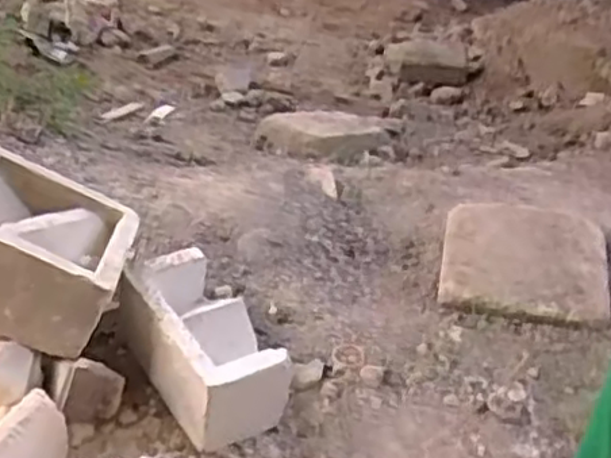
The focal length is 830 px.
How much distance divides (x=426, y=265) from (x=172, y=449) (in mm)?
408

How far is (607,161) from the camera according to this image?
1.44m

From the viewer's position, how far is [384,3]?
8.123 ft

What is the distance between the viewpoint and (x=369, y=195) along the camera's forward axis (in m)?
1.27

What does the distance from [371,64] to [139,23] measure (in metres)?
0.59

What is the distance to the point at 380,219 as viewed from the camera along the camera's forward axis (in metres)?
1.19

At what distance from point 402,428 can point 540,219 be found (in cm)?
36.7

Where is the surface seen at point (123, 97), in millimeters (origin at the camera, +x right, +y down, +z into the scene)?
(-396, -286, 1797)

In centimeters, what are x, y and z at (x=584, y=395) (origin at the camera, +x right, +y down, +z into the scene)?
(30.3, 18.0, 91.3)

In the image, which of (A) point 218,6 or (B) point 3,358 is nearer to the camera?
(B) point 3,358

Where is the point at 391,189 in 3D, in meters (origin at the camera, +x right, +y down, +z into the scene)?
(0.133, -0.061, 1.293)

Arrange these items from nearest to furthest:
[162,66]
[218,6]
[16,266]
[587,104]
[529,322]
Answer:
[16,266] < [529,322] < [587,104] < [162,66] < [218,6]

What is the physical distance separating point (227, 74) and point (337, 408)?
1.19 m

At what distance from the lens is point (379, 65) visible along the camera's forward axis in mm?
2044

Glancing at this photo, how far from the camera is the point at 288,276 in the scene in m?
1.06

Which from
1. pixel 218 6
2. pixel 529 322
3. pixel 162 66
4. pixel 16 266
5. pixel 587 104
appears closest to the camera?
pixel 16 266

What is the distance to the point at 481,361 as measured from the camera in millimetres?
954

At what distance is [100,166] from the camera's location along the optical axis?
1.21 m

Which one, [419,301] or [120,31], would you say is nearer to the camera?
[419,301]

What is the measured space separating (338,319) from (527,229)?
0.28 metres

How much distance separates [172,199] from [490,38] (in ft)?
4.07

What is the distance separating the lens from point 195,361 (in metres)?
0.80

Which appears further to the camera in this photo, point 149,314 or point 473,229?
point 473,229
